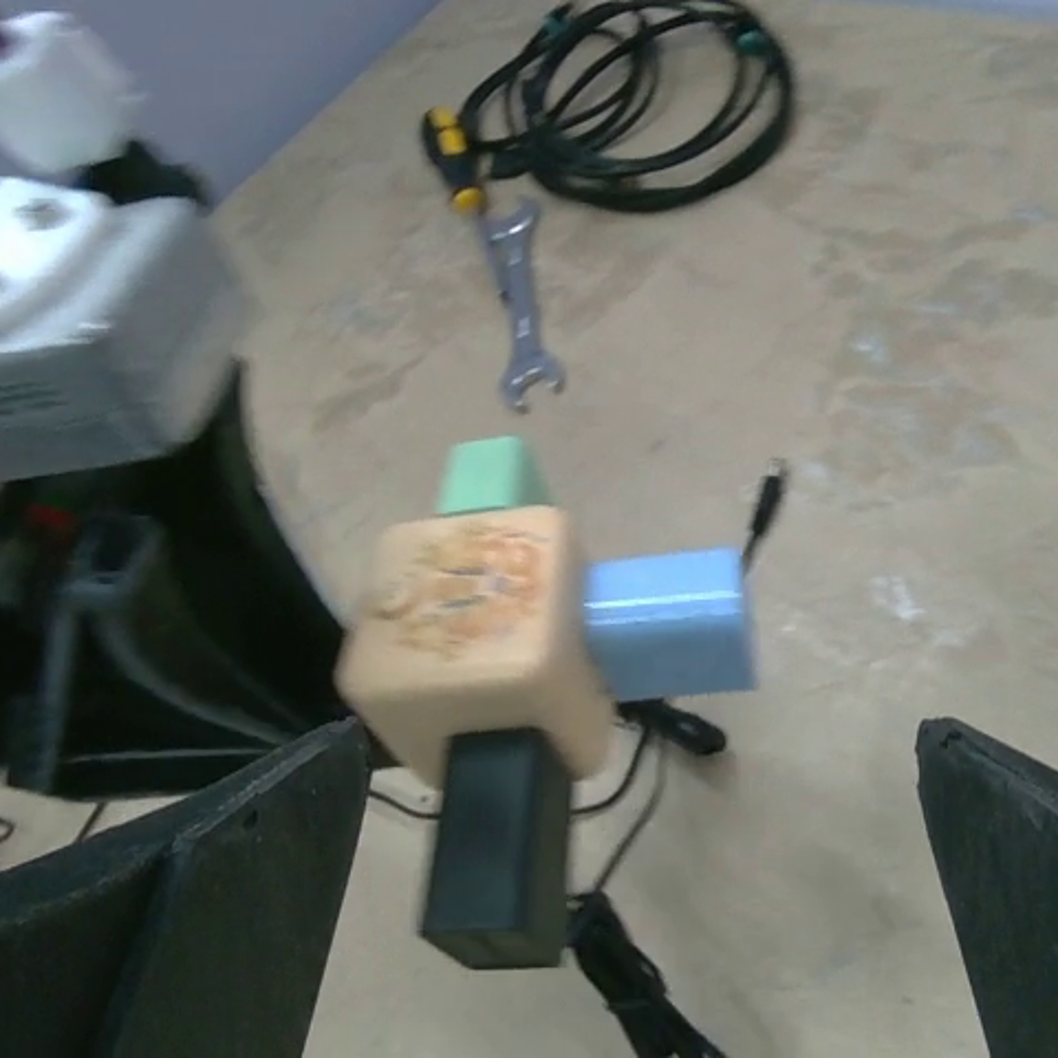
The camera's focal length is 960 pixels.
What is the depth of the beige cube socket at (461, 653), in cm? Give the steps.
Physical span ≈ 6.1 cm
Endpoints: (338, 669), (583, 638)
Apparent span = √((583 − 338)² + (669 − 638)²) = 247 px
Depth = focal length × physical span / apparent span = 960 × 6.1 / 247 = 23.7 cm
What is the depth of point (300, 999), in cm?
11.6
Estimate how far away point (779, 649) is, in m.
0.377
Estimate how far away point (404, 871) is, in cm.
37.9
